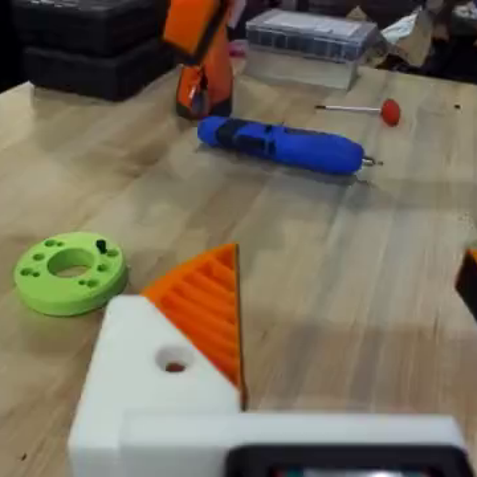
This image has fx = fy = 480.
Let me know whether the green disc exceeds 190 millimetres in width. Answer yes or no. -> No.
